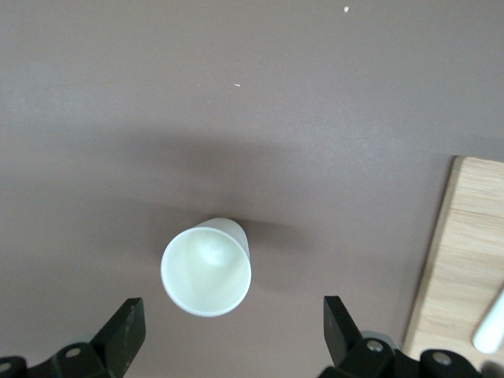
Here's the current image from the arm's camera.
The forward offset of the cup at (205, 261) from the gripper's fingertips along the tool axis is 158 mm.
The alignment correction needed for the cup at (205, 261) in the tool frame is 39 mm left and 35 mm down.
